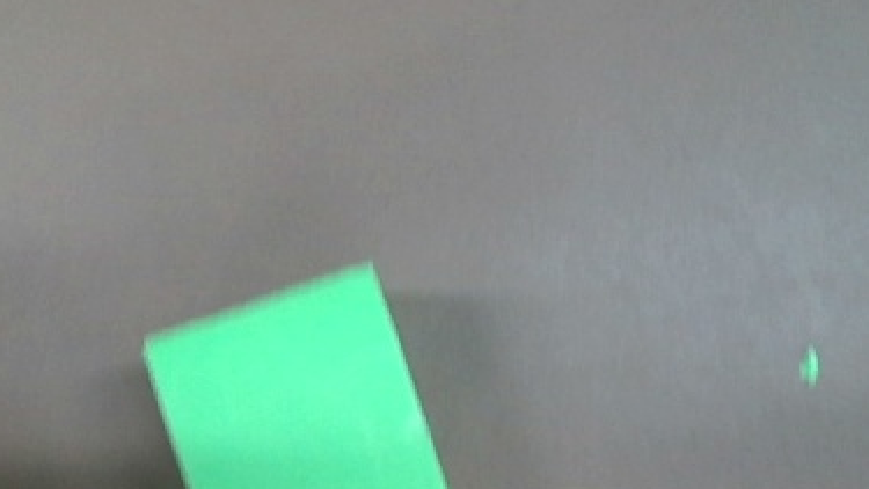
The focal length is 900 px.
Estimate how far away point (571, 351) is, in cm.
27.2
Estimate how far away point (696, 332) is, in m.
0.271
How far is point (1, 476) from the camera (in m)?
0.279
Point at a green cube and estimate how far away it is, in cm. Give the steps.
Location: (288, 399)
Edges: (178, 461), (411, 384)
Apparent size = sqrt((411 - 178)^2 + (461 - 384)^2) = 245 px
Physical size ≈ 5.8 cm
Depth = focal length * physical size / apparent size = 900 * 5.8 / 245 = 21.3 cm
